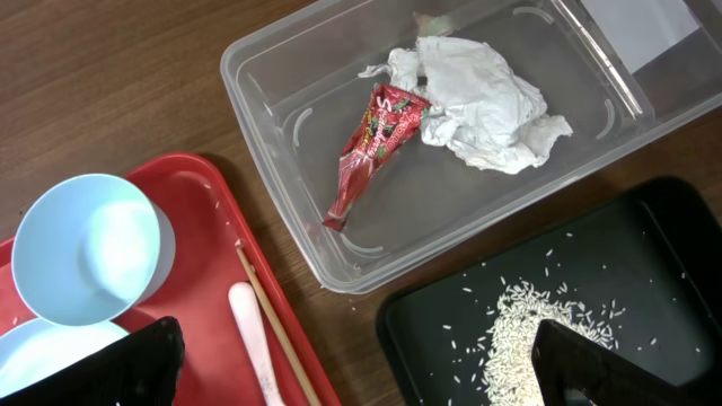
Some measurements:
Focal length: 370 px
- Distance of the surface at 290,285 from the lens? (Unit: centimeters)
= 32
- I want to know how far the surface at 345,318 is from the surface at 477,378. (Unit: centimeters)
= 12
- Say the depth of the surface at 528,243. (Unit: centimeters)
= 31
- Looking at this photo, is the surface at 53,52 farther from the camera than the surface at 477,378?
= yes
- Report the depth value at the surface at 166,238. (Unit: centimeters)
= 29
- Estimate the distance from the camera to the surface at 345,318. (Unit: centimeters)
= 31
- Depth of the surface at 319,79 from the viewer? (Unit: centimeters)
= 33
